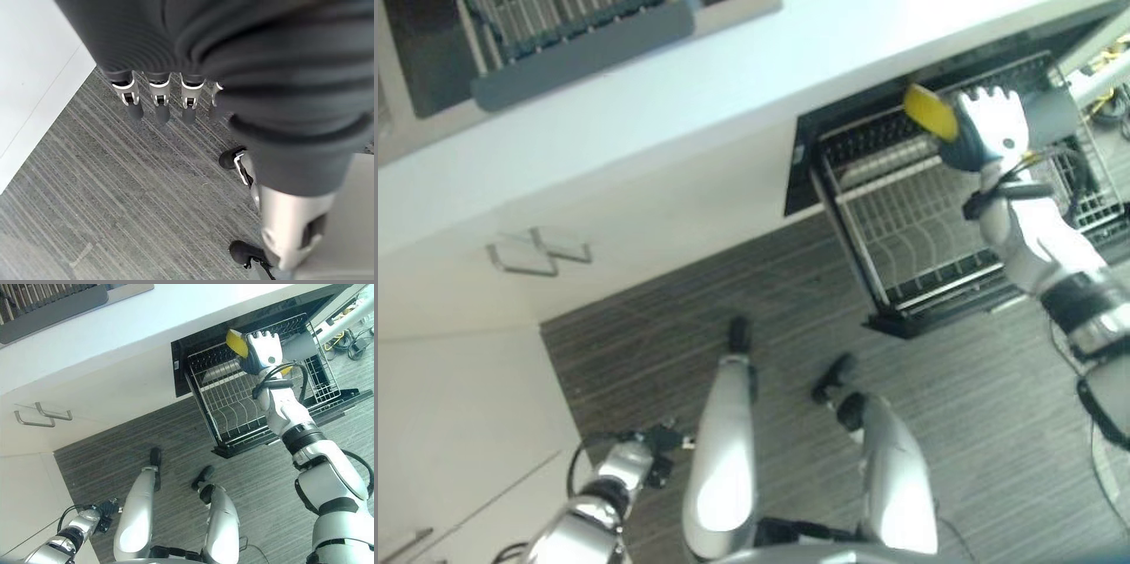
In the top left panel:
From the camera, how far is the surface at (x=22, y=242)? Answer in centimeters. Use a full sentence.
Seen from the camera, the surface at (x=22, y=242) lies at a depth of 74.9 cm.
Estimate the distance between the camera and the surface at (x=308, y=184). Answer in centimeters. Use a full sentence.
The estimated depth of the surface at (x=308, y=184) from the camera is 8.1 cm.
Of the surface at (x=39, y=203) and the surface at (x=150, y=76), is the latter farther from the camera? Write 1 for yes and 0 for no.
0
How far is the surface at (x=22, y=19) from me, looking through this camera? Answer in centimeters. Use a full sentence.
In this image, the depth of the surface at (x=22, y=19) is roughly 38.2 cm.
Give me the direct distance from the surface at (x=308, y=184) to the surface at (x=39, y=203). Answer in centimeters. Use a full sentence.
Between the surface at (x=308, y=184) and the surface at (x=39, y=203), the distance is 93.1 cm.
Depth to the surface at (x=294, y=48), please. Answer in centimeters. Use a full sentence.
From the look of it, the surface at (x=294, y=48) is 5.3 cm from the camera.
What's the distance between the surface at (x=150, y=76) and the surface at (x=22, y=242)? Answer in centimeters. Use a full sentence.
The straight-line distance between the surface at (x=150, y=76) and the surface at (x=22, y=242) is 99.8 cm.
